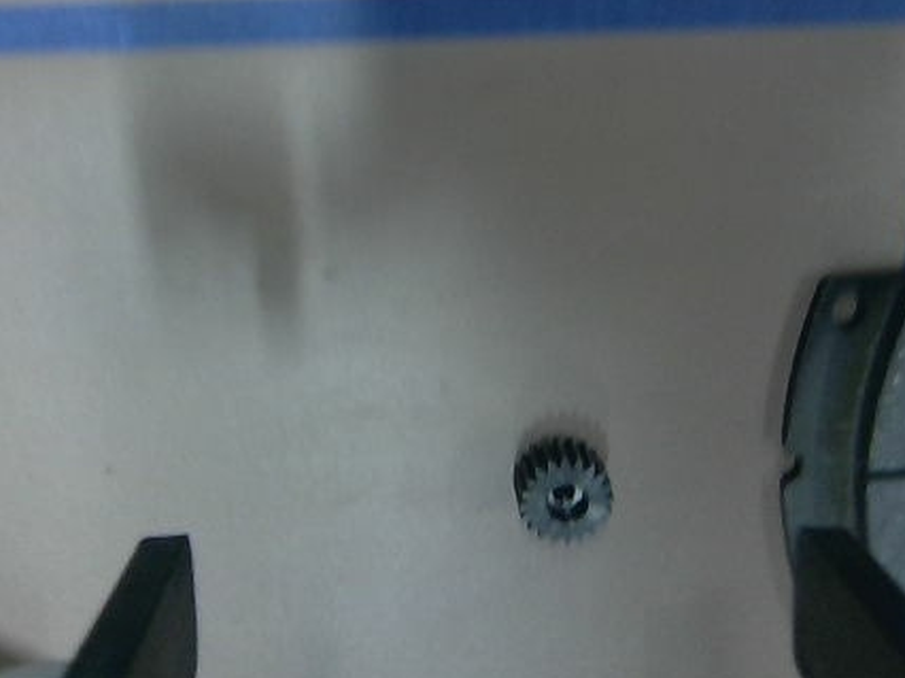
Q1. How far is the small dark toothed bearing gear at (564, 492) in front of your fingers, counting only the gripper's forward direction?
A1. About 6.5 cm.

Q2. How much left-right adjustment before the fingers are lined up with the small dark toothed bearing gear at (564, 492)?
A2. Close to 2.2 cm to the right.

